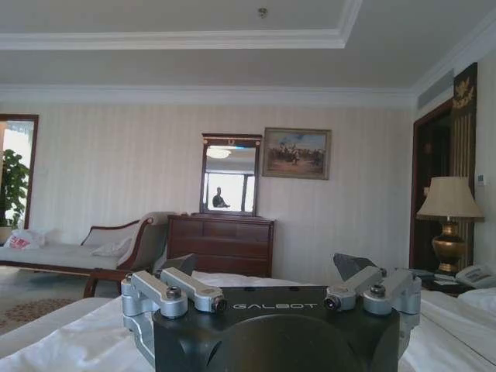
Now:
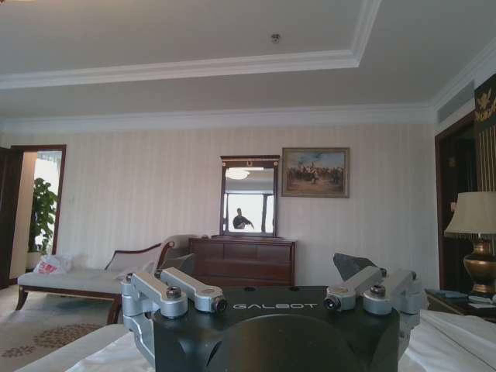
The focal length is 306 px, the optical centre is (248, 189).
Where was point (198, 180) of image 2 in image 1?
[179, 157]
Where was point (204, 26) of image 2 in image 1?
out of view
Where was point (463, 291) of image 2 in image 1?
[430, 269]
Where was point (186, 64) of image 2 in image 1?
[168, 35]
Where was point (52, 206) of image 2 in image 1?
[23, 180]
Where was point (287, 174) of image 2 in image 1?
[269, 154]
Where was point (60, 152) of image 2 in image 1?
[31, 122]
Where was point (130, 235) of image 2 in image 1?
[107, 211]
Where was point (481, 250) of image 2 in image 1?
[449, 232]
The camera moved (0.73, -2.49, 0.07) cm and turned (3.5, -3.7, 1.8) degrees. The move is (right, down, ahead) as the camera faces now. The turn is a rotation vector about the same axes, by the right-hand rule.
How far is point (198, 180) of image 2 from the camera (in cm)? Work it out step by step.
In image 1: (179, 157)
Lens distortion: small
Corrected for the turn = (179, 157) rotated by (-3.5, 3.7, -1.8) degrees = (199, 178)
Shift in y = 178 − 180 = -2 px, too small to triangulate
Estimated depth ≈ 396.4 cm
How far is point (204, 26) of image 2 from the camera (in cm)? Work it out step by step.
In image 1: out of view, so can't triangulate
Estimated depth ≈ 246.8 cm
